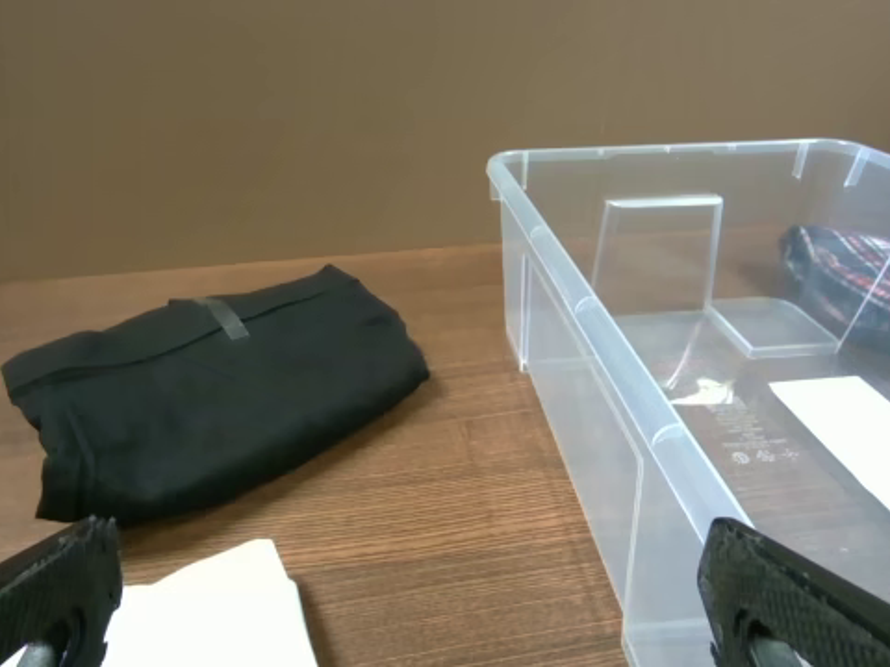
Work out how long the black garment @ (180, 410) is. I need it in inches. Roughly 8.7 inches at its longest.
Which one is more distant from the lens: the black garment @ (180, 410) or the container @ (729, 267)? The container is further.
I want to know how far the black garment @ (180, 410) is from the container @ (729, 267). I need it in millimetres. Just about 422 millimetres.
